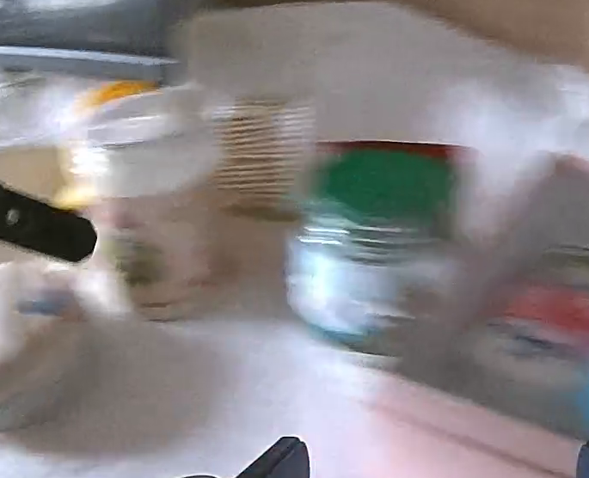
In this image, the depth of pixel (157, 386) is roughly twenty-nine centimetres.
Pixel (573, 10) is more remote from the camera than pixel (444, 468) by seventeen centimetres.
From the viewpoint of this photo, pixel (229, 461) is twenty-five centimetres away.
